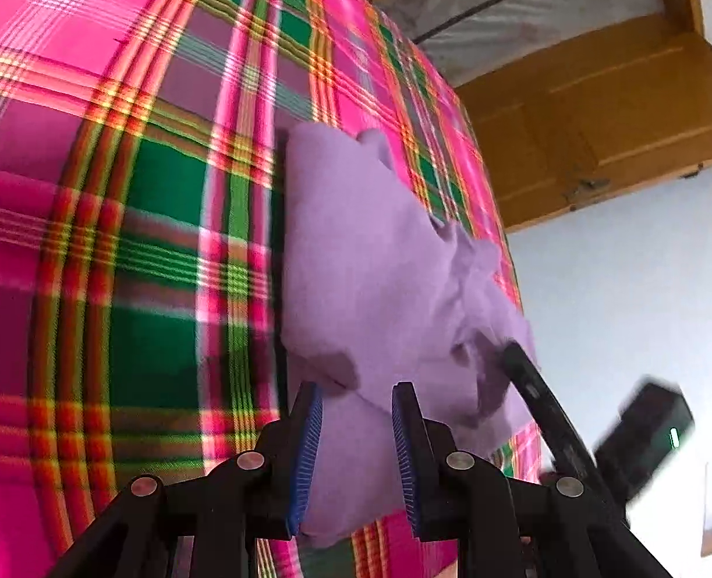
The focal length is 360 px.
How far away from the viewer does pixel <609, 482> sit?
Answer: approx. 0.168 meters
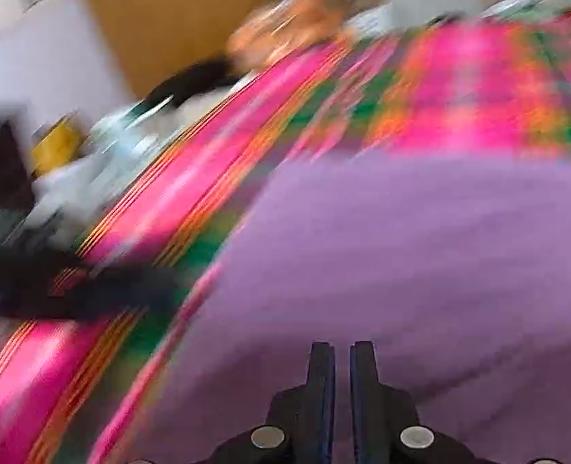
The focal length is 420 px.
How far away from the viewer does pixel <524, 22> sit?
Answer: approx. 0.491 meters
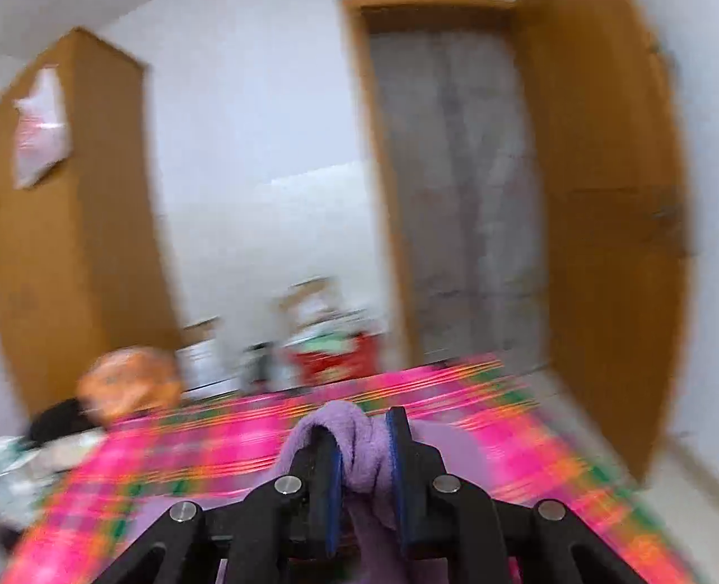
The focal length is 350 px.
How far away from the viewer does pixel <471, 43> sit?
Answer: approx. 1.415 meters
